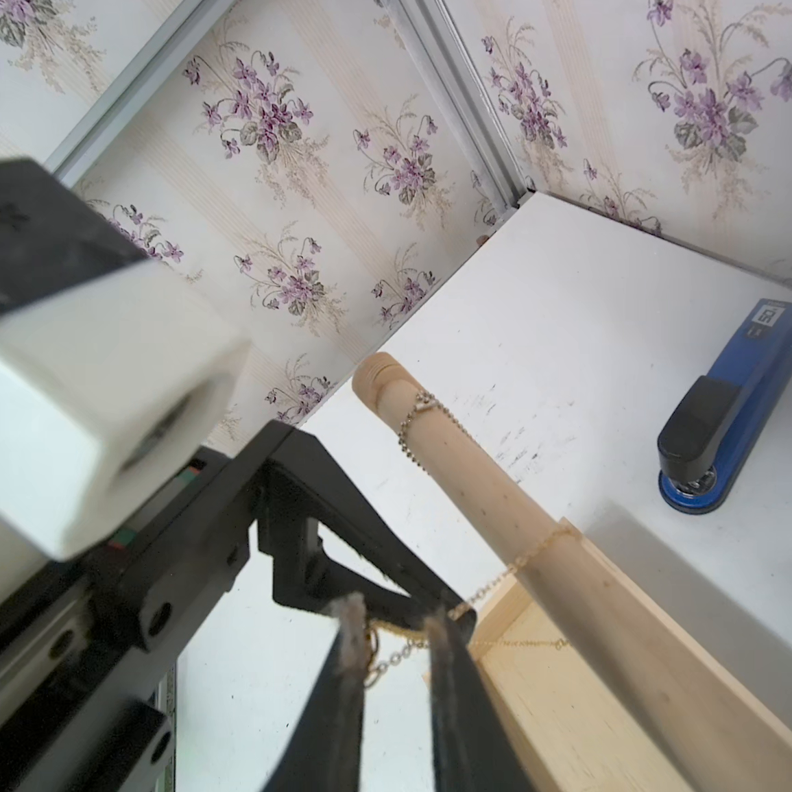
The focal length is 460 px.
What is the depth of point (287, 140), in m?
0.572
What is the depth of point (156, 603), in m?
0.110
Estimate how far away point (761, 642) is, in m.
0.267
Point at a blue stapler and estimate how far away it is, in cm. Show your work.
Location: (709, 434)
Endpoints: (671, 505), (780, 301)
Size in pixels = √((780 - 671)² + (505 - 301)²) = 231 px
Real size ≈ 15.4 cm
Depth = focal length × real size / size in pixels = 460 × 15.4 / 231 = 30.7 cm
